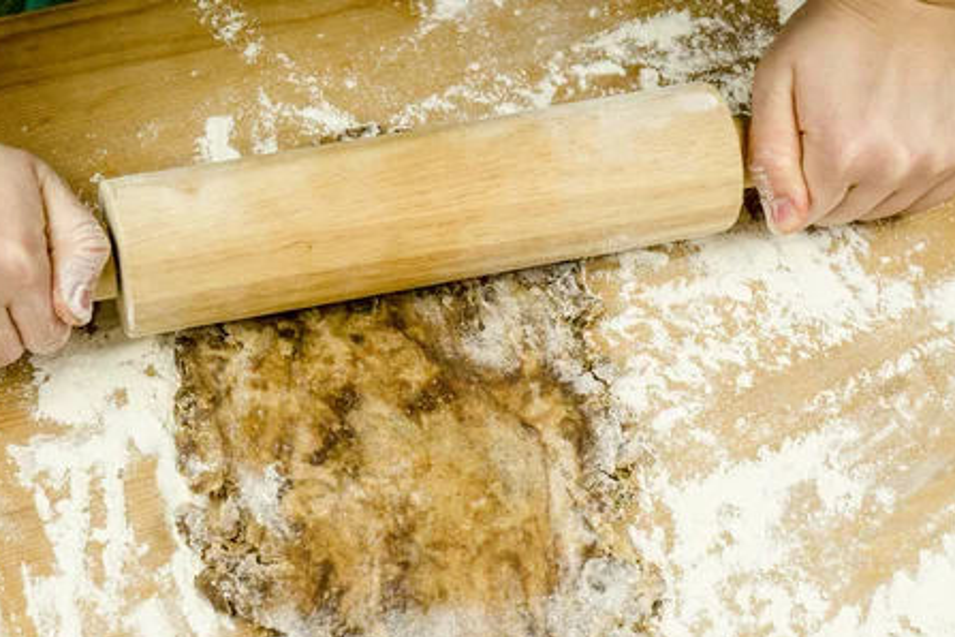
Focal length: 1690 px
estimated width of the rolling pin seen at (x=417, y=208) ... 5.6 centimeters
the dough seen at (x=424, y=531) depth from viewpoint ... 65.5 centimeters
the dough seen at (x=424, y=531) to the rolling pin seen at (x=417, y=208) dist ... 12.5 centimeters
